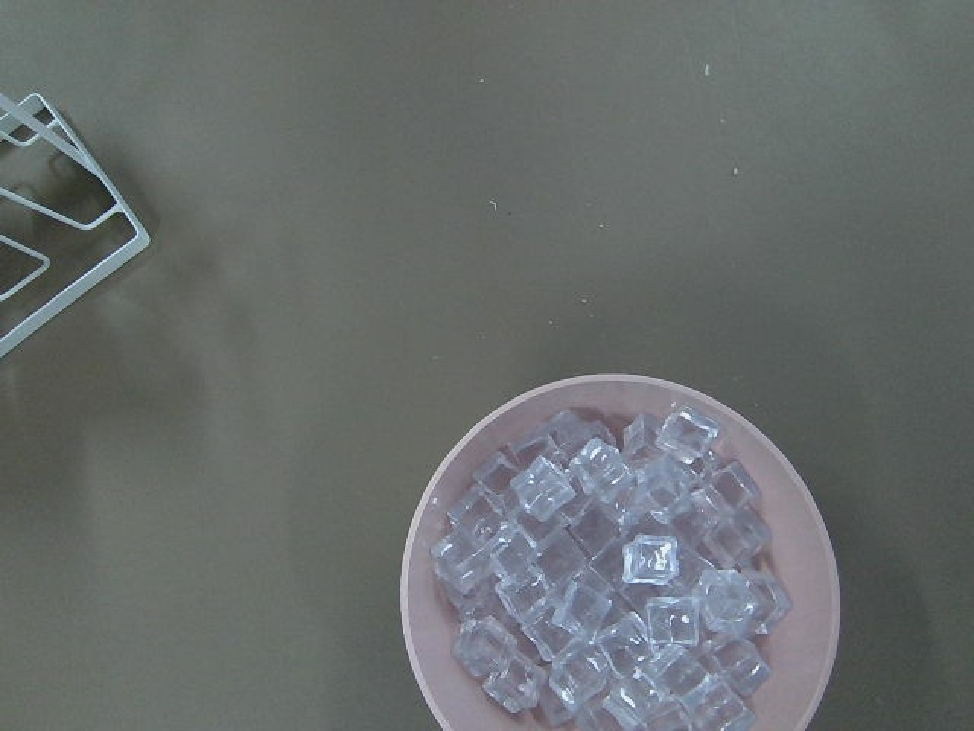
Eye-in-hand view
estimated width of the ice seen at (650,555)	26mm
